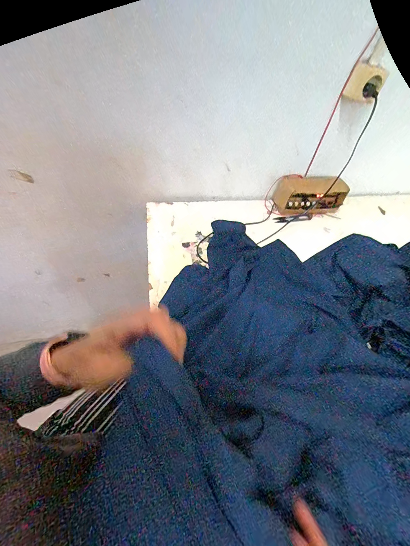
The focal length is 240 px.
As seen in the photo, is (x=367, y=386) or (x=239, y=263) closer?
(x=367, y=386)

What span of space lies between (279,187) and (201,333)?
0.487m

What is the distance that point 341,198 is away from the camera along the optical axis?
2.142 ft

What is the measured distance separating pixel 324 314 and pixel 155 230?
41.8 centimetres

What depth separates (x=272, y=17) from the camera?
1.257 feet

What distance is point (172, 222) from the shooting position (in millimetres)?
612

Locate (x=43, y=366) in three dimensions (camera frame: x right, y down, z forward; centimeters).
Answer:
(-16.4, 9.6, 24.0)

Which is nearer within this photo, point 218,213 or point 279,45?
point 279,45

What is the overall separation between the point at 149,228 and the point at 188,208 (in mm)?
124

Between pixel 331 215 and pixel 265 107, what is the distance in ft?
1.116

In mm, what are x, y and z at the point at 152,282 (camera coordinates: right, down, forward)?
(-112, 21, 503)

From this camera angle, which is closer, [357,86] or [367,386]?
[367,386]

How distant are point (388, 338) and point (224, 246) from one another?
33.8 cm

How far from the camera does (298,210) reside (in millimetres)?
666

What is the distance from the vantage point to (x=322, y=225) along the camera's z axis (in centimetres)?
65.1

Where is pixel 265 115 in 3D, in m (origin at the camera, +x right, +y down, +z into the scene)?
(0.138, -0.358, 0.534)

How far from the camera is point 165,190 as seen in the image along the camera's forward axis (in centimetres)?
64.2

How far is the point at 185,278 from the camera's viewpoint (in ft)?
1.523

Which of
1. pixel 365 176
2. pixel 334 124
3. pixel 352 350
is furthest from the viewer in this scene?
pixel 365 176

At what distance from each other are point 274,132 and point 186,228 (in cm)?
31.9

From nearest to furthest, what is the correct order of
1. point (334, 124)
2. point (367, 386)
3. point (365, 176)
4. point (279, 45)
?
point (367, 386) → point (279, 45) → point (334, 124) → point (365, 176)

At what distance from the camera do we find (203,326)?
39.8cm

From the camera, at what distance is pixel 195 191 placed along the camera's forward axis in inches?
26.60
